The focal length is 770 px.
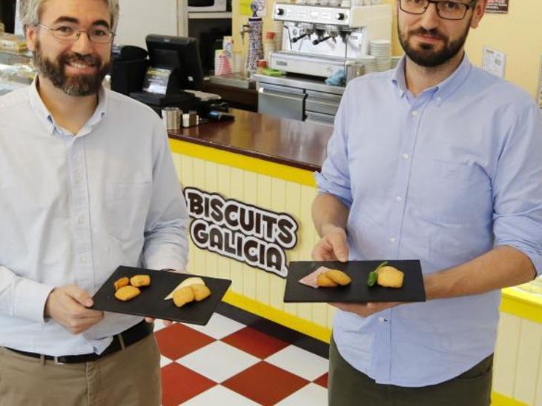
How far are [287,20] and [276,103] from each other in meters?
0.72

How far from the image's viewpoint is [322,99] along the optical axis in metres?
6.47

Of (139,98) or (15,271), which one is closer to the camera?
(15,271)

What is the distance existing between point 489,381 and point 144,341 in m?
0.90

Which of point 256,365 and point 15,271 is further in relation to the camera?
point 256,365

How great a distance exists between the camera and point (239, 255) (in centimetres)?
402

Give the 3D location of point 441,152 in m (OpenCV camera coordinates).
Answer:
(0.40, -0.12, 1.80)

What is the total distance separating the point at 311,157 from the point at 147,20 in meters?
4.59

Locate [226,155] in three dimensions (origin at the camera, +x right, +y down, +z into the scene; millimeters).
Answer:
(-229, -242, 3939)

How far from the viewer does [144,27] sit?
25.5ft

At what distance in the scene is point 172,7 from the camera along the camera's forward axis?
7.78 m

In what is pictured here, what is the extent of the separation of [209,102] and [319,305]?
1.54 m

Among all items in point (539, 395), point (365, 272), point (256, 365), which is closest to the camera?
point (365, 272)

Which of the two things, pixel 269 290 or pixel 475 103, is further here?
pixel 269 290

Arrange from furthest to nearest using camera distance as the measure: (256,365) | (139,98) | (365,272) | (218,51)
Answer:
(218,51) → (139,98) → (256,365) → (365,272)

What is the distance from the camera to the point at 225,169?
398 centimetres

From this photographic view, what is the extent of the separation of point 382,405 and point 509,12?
473 centimetres

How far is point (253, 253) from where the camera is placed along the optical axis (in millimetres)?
3946

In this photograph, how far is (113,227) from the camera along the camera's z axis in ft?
6.07

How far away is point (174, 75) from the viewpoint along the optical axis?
4540mm

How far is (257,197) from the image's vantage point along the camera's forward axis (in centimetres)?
386

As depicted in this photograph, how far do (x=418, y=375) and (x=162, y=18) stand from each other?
6500 millimetres

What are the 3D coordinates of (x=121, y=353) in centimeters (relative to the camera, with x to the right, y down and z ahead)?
(-38, 38, 192)
